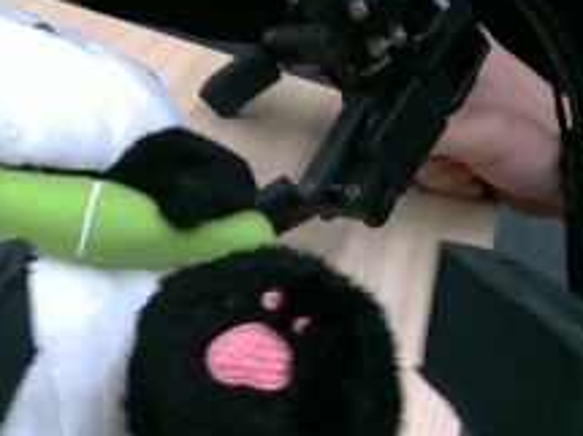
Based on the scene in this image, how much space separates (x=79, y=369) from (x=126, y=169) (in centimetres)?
5.0

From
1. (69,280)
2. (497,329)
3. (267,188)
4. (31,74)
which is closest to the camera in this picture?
(497,329)

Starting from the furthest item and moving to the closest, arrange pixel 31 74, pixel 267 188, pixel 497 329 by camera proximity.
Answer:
pixel 267 188 > pixel 31 74 > pixel 497 329

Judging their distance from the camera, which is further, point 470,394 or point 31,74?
point 31,74

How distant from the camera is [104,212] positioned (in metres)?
0.126

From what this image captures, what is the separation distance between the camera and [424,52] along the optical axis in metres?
0.232

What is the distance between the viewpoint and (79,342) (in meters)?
0.115

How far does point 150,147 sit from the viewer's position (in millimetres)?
141

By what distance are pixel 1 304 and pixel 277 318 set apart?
4.6cm

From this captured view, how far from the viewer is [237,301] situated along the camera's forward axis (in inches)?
4.05

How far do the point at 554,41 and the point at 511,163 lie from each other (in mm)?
53

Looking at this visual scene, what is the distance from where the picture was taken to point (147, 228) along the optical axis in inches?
5.13

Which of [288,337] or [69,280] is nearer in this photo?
[288,337]

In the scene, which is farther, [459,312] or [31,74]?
[31,74]

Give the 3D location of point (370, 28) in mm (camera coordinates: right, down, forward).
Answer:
(27, -70, 230)

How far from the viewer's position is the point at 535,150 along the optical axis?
274 mm

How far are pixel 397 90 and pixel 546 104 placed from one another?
7.6cm

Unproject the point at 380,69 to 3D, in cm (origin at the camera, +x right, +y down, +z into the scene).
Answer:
(3.3, -5.8, 24.3)

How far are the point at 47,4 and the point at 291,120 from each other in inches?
7.35

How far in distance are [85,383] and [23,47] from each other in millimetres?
104

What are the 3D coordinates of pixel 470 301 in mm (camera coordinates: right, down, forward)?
(26, 13, 93)

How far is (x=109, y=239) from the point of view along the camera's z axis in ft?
0.415

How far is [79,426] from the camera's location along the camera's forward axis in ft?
0.355
